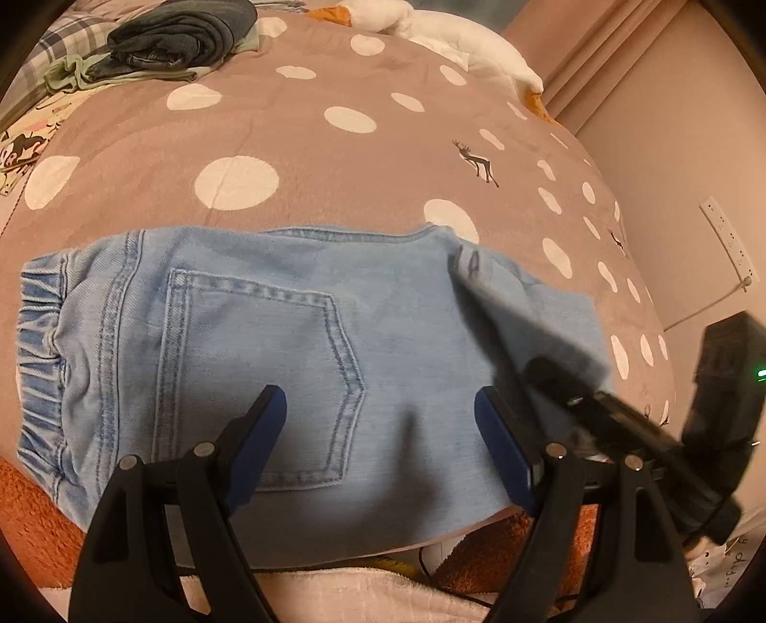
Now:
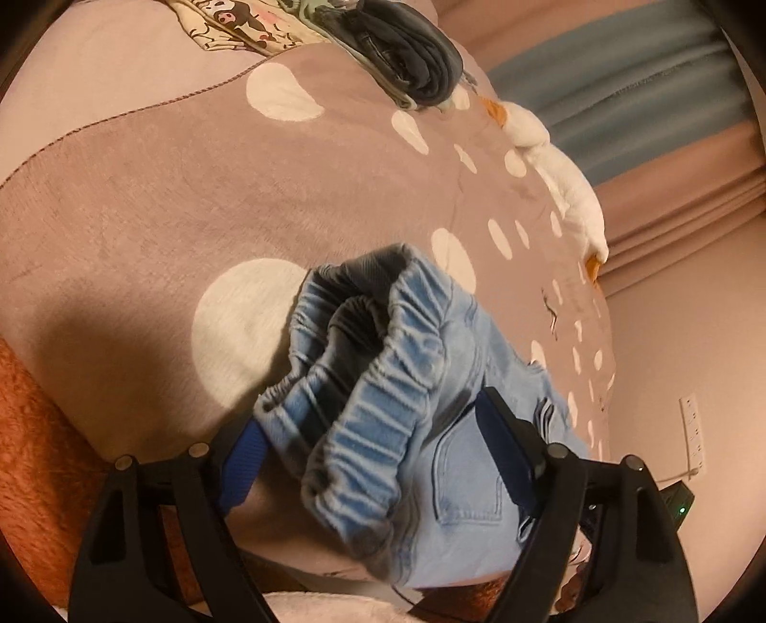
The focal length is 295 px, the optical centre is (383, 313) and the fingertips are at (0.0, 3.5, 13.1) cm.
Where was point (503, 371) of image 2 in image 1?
[287, 270]
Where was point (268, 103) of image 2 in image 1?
[42, 195]
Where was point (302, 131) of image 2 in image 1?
[65, 194]
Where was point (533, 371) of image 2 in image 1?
[406, 239]
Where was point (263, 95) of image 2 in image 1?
[38, 193]
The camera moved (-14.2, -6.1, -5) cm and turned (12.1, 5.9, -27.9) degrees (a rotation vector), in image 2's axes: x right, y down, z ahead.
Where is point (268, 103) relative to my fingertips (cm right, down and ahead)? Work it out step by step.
Same point in image 1: (42, 195)
Lens distortion: too large to triangulate
Depth by eye ≈ 14.6 cm
Right of the camera ≈ -7.6 cm
Down from the camera ≈ -13.8 cm
Offset = (right, down, depth) − fingertips = (-7.6, -13.8, 14.6) − (0.0, 3.5, 13.1) = (-7.6, -17.3, 1.5) cm
Would the fingertips close on that exact spot? no
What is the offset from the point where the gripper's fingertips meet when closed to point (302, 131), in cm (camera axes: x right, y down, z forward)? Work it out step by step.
Same point in image 1: (65, 194)
Lens distortion: too large to triangulate
Depth by eye ≈ 16.1 cm
Right of the camera ≈ -5.4 cm
Down from the camera ≈ -11.9 cm
Offset = (right, down, depth) − fingertips = (-5.4, -11.9, 16.1) − (0.0, 3.5, 13.1) = (-5.4, -15.4, 3.0) cm
Would the fingertips close on that exact spot? no
